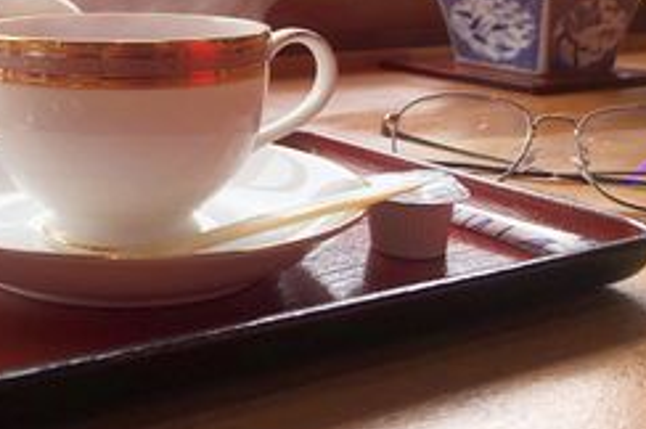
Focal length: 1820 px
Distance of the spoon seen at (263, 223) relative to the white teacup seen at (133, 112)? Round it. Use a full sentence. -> Measured point to point, the white teacup seen at (133, 112) and the spoon seen at (263, 223) are 0.06m apart.
